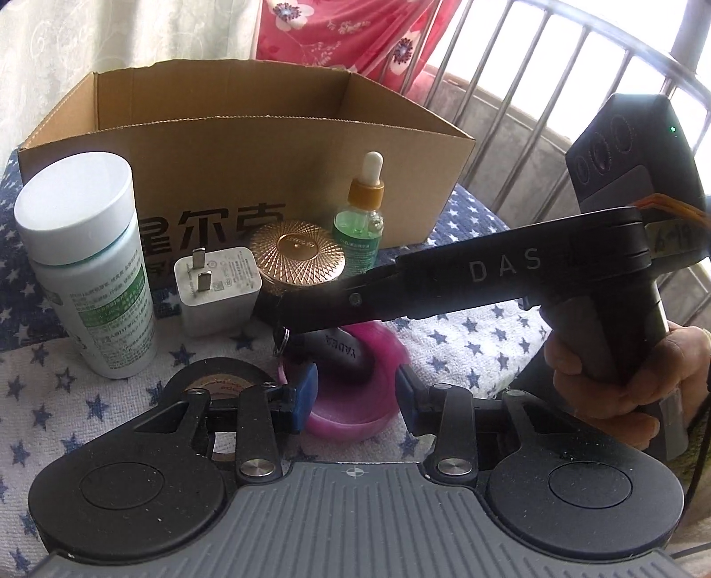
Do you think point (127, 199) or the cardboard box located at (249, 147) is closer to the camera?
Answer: Point (127, 199).
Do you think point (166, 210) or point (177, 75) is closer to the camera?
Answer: Point (166, 210).
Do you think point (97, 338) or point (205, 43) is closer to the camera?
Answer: Point (97, 338).
